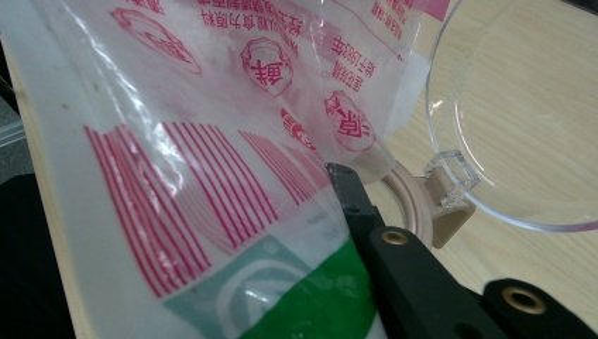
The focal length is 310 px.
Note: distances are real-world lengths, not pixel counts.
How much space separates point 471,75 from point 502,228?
0.168m

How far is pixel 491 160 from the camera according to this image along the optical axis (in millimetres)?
251

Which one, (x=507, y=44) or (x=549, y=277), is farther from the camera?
(x=507, y=44)

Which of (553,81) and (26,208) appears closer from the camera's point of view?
(553,81)

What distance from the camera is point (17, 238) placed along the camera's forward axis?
1.060 feet

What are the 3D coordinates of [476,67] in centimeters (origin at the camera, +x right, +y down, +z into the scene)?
(18.5, -10.6, 31.7)

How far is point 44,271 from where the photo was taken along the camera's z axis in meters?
0.309

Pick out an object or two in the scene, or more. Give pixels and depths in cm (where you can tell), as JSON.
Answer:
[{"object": "beige hinge", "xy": [440, 202]}, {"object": "lid", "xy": [522, 106], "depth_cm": 28.4}, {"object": "film", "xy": [212, 140]}]

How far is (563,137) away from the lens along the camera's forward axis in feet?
0.863

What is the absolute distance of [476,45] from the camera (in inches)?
13.21

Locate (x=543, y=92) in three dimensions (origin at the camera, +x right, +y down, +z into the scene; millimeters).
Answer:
(237, -74, 294)

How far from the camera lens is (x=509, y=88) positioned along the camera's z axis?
0.978 feet

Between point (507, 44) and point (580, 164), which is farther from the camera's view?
point (507, 44)

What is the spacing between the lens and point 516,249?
0.209 metres

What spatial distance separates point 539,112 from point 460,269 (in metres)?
0.182

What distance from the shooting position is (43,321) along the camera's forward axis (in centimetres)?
29.1

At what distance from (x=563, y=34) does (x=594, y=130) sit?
0.149 metres
